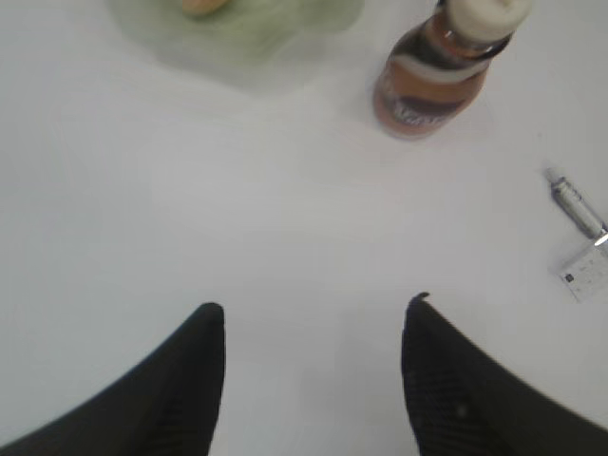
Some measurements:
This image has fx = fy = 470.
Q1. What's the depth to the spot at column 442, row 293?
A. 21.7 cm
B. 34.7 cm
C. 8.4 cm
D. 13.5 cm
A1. B. 34.7 cm

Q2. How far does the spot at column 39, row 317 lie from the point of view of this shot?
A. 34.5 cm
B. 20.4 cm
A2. A. 34.5 cm

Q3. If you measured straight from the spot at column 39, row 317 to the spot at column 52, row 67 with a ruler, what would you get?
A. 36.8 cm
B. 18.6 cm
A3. B. 18.6 cm

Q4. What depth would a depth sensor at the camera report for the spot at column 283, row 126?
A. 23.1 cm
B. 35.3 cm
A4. B. 35.3 cm

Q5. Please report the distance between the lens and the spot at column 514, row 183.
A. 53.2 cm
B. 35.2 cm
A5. B. 35.2 cm

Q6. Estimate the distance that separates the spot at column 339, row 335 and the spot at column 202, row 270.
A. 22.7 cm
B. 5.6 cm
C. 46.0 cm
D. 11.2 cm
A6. D. 11.2 cm

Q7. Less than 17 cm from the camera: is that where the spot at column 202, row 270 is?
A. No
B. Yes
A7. A. No

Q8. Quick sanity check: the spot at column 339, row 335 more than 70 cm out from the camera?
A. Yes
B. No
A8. B. No

